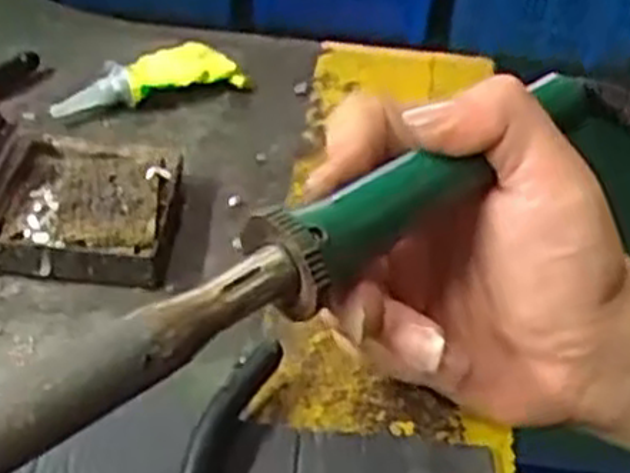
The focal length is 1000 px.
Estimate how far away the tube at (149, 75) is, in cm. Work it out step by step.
Edge pixels: (48, 112), (249, 79)
Real size: about 9.8 cm
Size in the image = sqrt((249 - 48)^2 + (112 - 79)^2) = 204 px
Depth = focal length * real size / size in the image = 1000 * 9.8 / 204 = 48.0 cm
